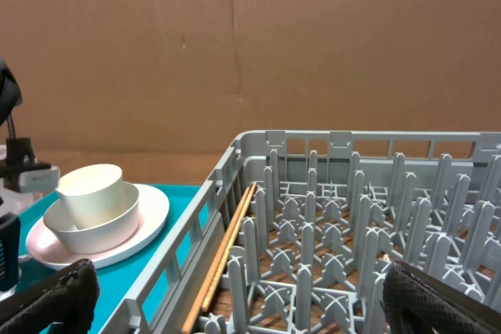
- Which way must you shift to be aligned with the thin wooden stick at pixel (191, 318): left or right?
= left
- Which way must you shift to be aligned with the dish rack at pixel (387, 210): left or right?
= right
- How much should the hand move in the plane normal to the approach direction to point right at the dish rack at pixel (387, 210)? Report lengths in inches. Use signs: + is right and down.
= 7.5, 5.7
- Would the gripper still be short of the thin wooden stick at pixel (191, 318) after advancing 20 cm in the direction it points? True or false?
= False.
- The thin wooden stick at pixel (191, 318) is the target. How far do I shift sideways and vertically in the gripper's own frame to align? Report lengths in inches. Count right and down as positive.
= -1.7, 6.1
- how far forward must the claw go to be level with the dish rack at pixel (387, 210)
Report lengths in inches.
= 10.3
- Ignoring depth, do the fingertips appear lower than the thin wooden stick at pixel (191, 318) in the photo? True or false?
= False.
